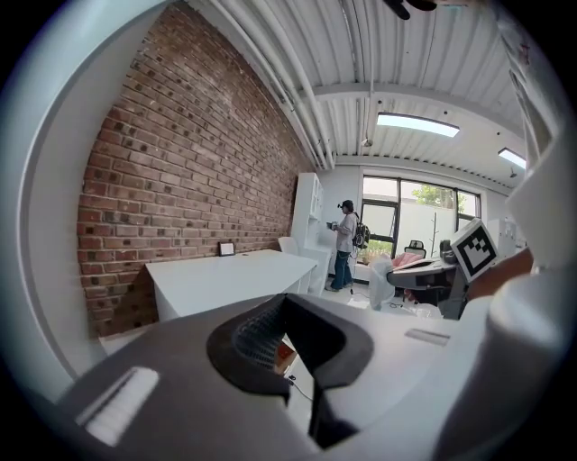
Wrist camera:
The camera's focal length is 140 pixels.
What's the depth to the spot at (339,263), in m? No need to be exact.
2.38 metres or so.
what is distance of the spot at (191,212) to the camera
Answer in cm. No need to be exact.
Its depth is about 75 centimetres.
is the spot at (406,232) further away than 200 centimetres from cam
yes
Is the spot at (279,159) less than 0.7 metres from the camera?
no
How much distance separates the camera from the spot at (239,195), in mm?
Looks like 1118 millimetres.
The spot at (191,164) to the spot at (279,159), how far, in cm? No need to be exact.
I'd say 116 centimetres.
